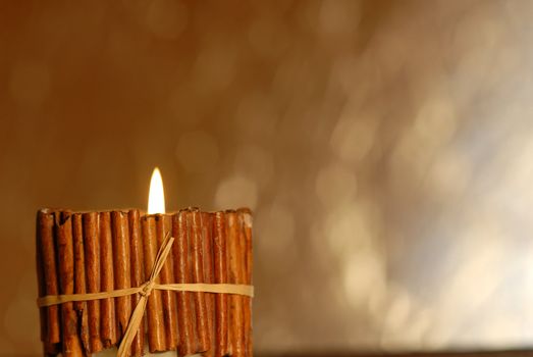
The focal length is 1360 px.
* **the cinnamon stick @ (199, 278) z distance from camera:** 65 centimetres
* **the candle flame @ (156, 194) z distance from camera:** 67 centimetres
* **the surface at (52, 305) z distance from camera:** 64 centimetres
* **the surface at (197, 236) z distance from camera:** 65 centimetres
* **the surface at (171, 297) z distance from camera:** 64 centimetres
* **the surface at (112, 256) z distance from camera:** 64 centimetres
